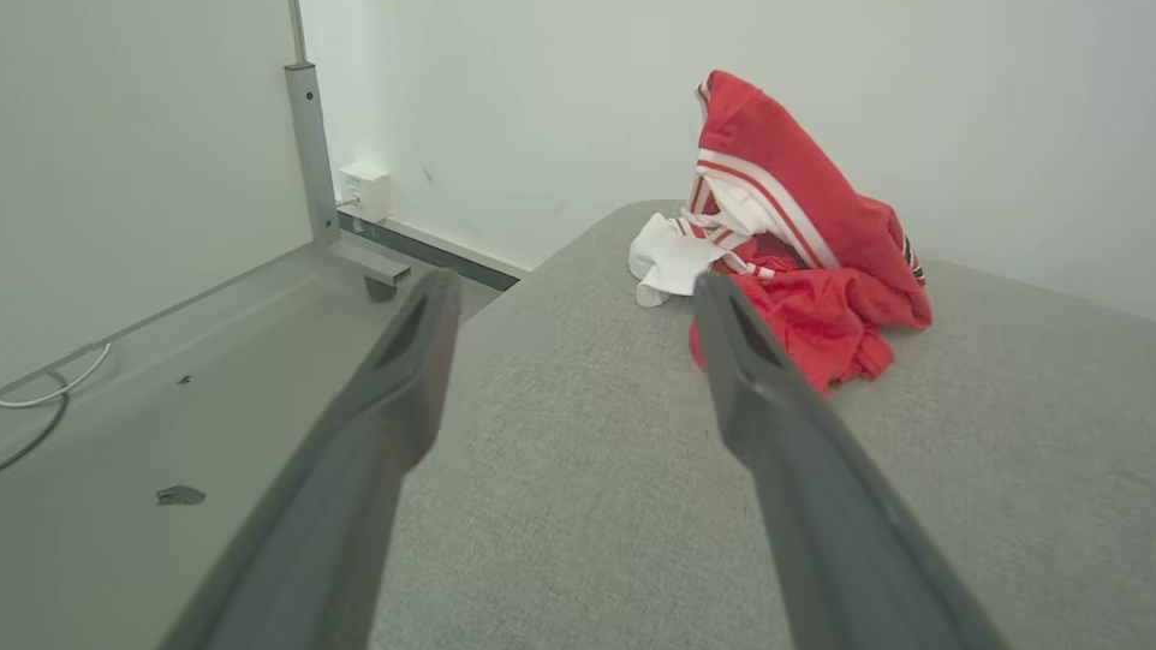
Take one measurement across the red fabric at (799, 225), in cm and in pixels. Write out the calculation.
Actual span ≈ 18.7 cm
Edges: (707, 98), (892, 354)
Span in the image = √((892 - 707)² + (354 - 98)²) = 316 px
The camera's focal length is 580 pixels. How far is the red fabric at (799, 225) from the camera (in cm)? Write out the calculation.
Depth = focal length × actual span / span in the image = 580 × 18.7 / 316 = 34.3 cm
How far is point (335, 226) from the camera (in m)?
1.04
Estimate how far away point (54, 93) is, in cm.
64.3
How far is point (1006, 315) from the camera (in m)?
0.40
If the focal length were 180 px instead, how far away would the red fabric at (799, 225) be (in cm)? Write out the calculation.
Depth = focal length × actual span / span in the image = 180 × 18.7 / 316 = 10.7 cm
